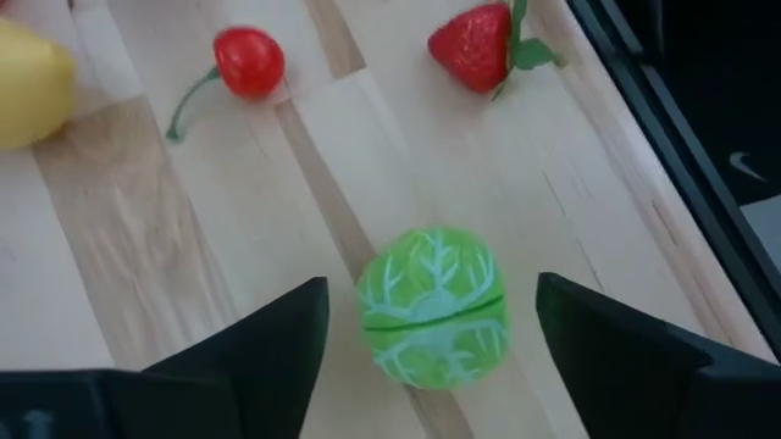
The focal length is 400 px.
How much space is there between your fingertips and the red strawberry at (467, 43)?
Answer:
0.097 m
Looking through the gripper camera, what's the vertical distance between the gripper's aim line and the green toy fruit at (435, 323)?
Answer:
Down 0.011 m
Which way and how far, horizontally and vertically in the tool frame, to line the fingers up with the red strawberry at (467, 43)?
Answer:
Right 0.017 m / up 0.069 m
